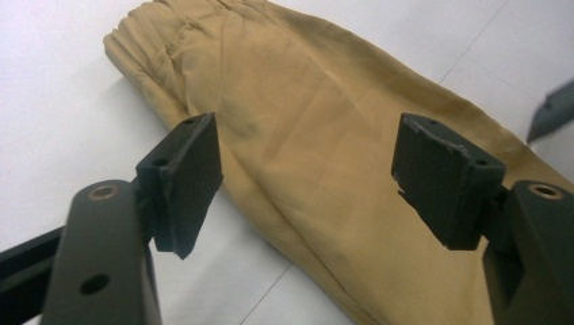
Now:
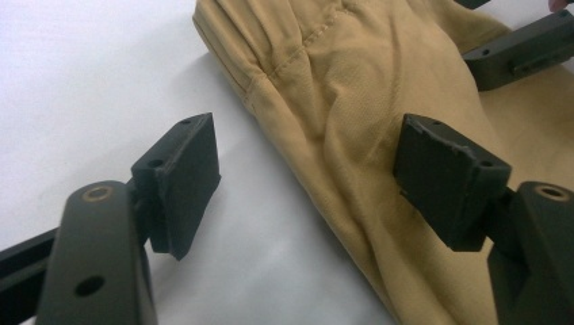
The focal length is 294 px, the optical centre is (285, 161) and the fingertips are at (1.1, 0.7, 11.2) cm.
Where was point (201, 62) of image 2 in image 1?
[120, 82]
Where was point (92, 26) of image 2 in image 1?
[46, 66]
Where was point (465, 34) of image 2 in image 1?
[306, 30]
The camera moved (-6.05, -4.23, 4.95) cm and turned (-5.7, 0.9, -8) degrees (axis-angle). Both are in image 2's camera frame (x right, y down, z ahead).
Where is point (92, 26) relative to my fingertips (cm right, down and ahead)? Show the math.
Match in image 1: (46, 66)
Lens distortion: small
Without the rotation = (46, 66) rotated by (5.7, -0.9, 8) degrees = (46, -4)
Shift in x = 46 − 92 = -46 px
Pixels from centre = 46 − 285 = -239 px
Depth = (focal length × move right − pixels from centre × move ahead) / shift = (294 × (-6.05) − (-239) × 4.95) / (-46) = (-1778.7 − (-1183.05)) / (-46) = -595.65 / (-46) = 12.9 cm
Right of the camera = (x − centre x) × depth / focal length = (92 − 285) × 12.9 / 294 = -8.5 cm
Down from the camera = (y − centre y) × depth / focal length = (26 − 161) × 12.9 / 294 = -5.9 cm
From the fingertips = (right, down, depth) − fingertips = (-8.5, -5.9, 12.9) − (1.1, 0.7, 11.2) = (-9.6, -6.6, 1.7) cm
Is that point where the fingertips would close? no
